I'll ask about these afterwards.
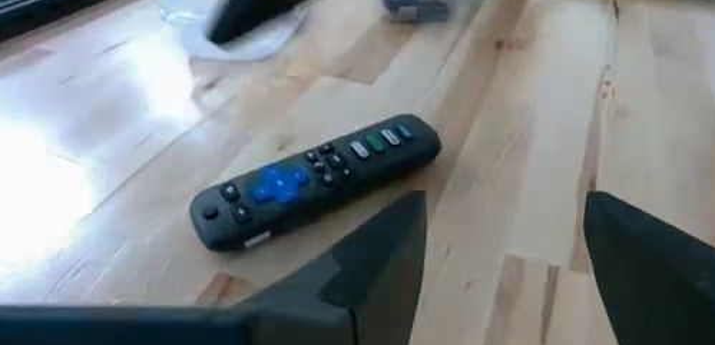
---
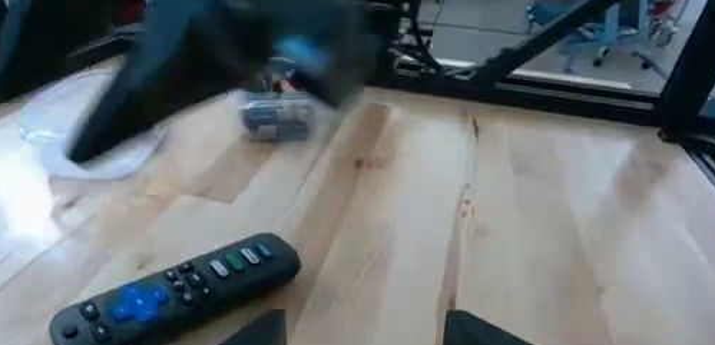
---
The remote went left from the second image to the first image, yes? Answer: No.
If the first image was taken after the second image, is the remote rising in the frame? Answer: Yes.
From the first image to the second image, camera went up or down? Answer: Up.
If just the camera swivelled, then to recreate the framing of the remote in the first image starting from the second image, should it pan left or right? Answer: Left.
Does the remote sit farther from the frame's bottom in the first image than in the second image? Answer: Yes.
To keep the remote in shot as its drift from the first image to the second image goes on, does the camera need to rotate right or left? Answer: Left.
